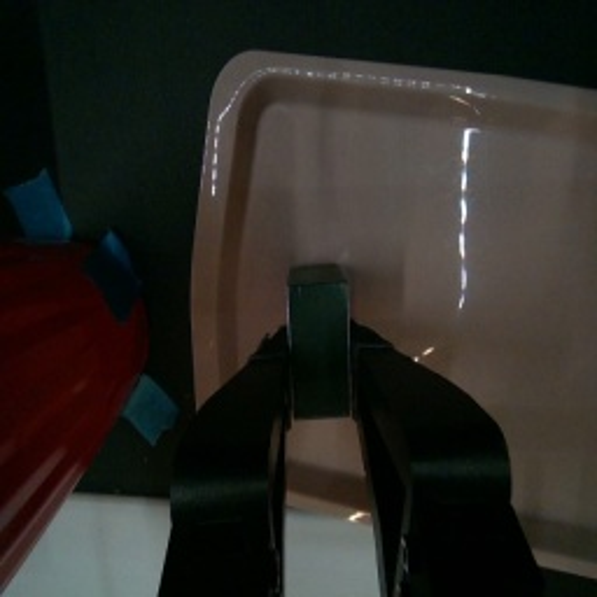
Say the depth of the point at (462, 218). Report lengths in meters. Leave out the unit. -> 0.148
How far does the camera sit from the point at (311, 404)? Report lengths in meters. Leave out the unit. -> 0.116
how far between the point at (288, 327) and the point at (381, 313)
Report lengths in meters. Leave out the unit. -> 0.060
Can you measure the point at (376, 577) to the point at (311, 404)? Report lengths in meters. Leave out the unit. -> 0.119
